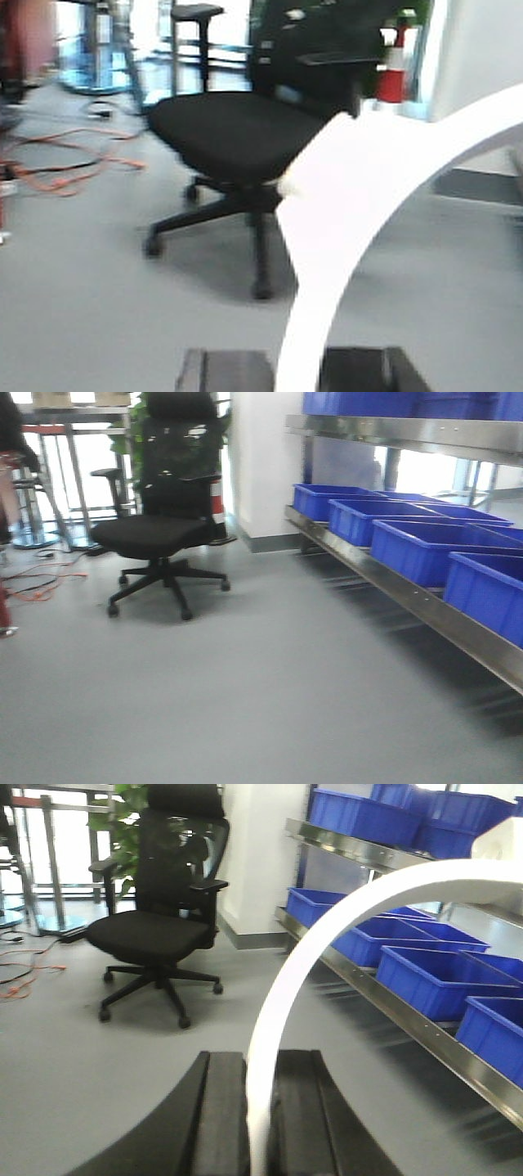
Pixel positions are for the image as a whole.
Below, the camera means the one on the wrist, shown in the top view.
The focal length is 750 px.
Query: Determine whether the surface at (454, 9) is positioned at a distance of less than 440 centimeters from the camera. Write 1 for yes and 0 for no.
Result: 1
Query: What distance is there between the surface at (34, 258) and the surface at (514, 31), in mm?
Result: 1568 millimeters
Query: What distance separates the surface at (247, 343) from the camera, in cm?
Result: 182 centimeters
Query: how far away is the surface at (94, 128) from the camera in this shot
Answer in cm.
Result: 291 centimeters
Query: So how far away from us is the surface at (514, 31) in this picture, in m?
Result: 2.30 meters
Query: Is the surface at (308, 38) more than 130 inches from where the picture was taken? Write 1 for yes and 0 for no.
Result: 0
